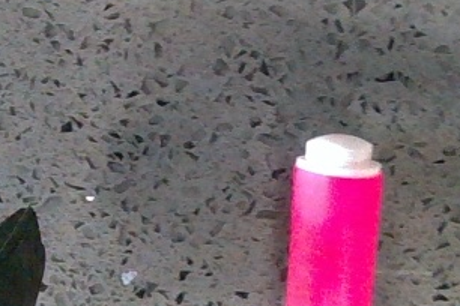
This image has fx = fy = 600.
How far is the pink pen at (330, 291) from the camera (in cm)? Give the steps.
Physical size ≈ 1.5 cm
Edge pixels: (286, 289), (373, 294)
Size in the image = √((373 - 286)² + (294 - 289)²) = 87 px
Distance from the camera = focal length · physical size / size in the image = 600 · 1.5 / 87 = 10.3 cm
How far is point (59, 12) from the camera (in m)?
0.115
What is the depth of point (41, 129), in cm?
11.6
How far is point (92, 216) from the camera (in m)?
0.116
